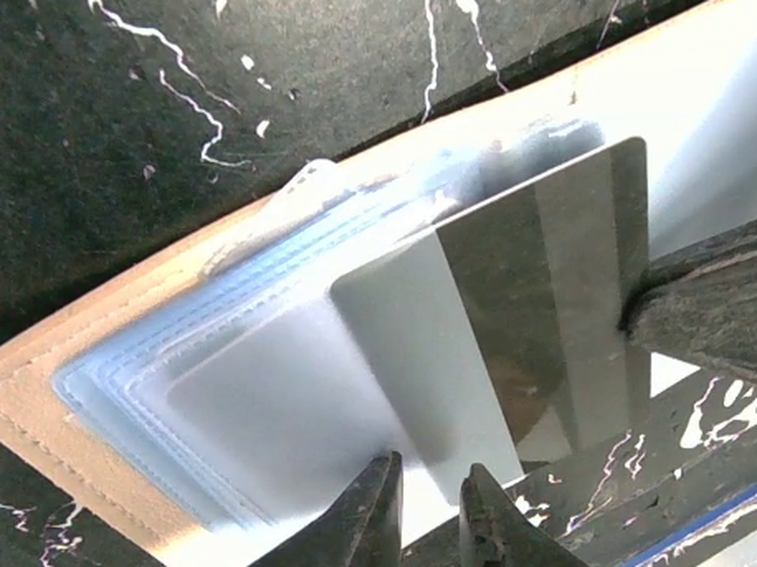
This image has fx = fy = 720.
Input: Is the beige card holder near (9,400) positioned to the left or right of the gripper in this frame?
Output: It's left for the beige card holder near (9,400).
